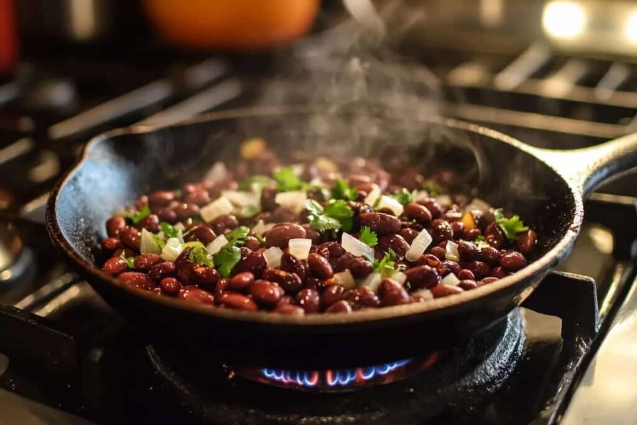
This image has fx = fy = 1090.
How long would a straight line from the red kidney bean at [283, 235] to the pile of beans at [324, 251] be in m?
Around 0.021 m

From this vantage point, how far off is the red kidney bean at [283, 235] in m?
Around 0.474 m

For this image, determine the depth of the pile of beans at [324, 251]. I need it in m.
Around 0.464 m

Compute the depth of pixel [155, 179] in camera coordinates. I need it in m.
Around 0.574 m

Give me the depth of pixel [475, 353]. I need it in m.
Around 0.457 m

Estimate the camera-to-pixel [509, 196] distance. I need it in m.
Around 0.540 m

